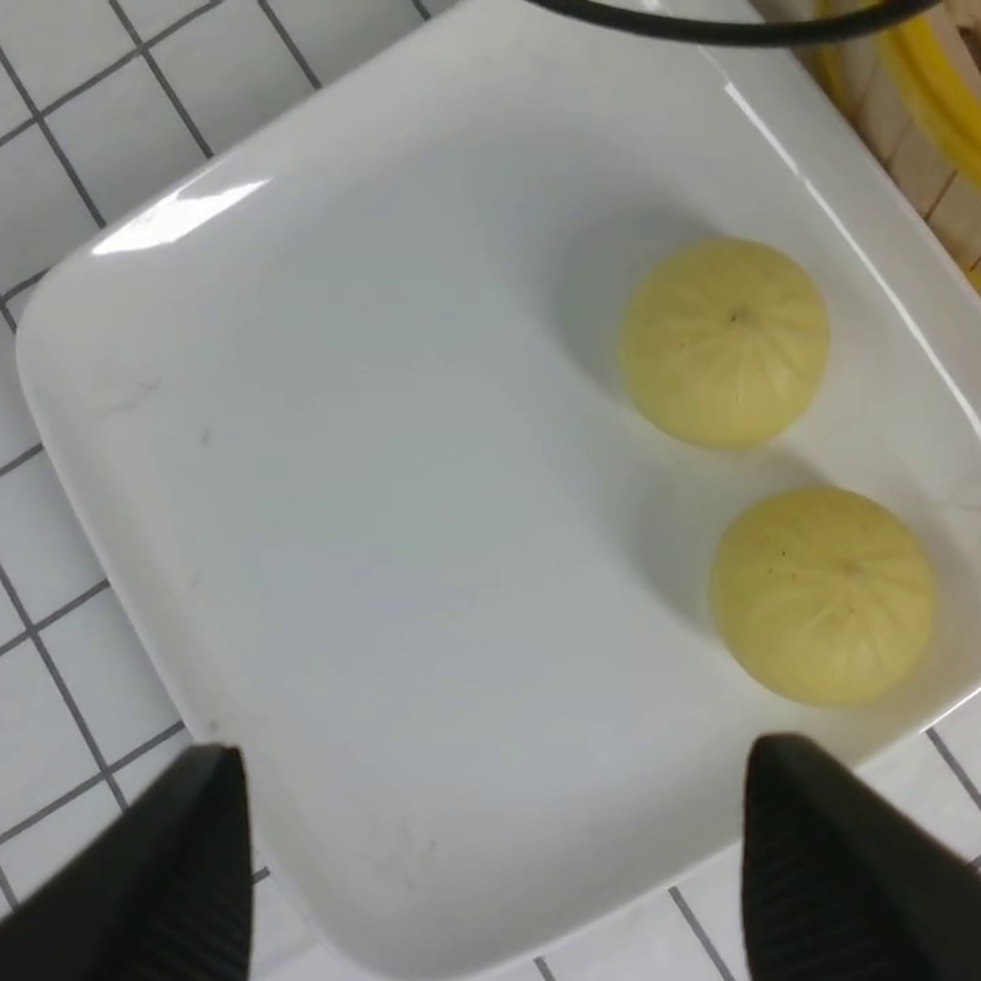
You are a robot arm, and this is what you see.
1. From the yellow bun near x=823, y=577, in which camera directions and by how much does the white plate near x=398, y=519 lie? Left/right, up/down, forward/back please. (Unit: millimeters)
left by 105, up by 14 and forward by 62
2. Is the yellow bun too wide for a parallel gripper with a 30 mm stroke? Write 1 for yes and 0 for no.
1
